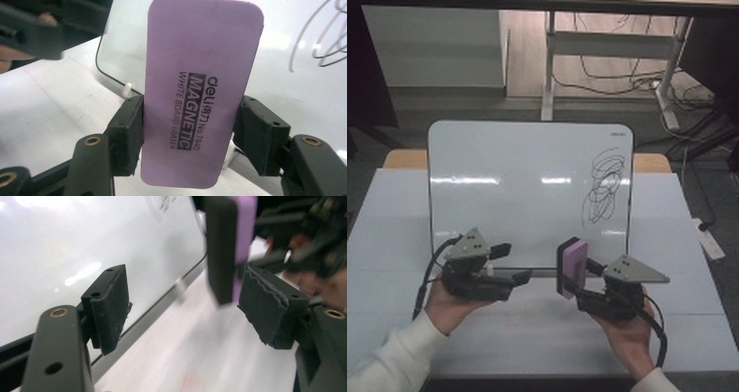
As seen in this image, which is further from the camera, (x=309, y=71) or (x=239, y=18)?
(x=309, y=71)

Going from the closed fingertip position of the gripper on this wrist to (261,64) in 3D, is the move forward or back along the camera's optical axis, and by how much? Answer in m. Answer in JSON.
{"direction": "forward", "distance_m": 0.059}

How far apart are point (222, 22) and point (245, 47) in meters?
0.015

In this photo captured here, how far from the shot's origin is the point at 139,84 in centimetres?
26.4

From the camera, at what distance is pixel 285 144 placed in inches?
2.81

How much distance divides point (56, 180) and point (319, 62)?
0.629 feet

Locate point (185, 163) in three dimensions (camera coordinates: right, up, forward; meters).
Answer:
(0.008, -0.041, 0.111)

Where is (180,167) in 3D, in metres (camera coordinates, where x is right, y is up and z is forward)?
(0.005, -0.044, 0.112)

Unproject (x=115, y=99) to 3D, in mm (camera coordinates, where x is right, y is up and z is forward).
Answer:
(-99, -2, 302)

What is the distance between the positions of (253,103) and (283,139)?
24mm

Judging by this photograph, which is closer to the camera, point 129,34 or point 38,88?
point 129,34

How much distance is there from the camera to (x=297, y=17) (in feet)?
0.516

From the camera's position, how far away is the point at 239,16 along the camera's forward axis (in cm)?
7.9

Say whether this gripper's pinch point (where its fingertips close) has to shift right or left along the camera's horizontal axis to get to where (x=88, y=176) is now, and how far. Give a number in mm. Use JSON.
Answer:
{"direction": "left", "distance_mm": 34}

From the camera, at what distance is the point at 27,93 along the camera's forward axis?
0.339 meters

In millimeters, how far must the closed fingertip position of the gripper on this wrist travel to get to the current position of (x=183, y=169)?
39

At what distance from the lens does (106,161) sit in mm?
59

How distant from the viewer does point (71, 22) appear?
177mm

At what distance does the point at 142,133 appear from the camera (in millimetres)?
101

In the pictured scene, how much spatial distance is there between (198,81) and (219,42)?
2.1 cm

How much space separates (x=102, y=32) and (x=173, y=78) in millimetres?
127

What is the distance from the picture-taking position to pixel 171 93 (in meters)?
0.093

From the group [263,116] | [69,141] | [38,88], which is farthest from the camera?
[38,88]

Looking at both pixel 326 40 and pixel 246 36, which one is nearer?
pixel 246 36

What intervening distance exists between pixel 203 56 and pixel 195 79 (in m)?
0.012

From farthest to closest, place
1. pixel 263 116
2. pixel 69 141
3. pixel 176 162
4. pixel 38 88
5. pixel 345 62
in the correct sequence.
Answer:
pixel 38 88
pixel 69 141
pixel 345 62
pixel 176 162
pixel 263 116

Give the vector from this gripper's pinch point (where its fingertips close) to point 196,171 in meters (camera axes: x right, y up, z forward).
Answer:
(0.006, -0.041, 0.000)
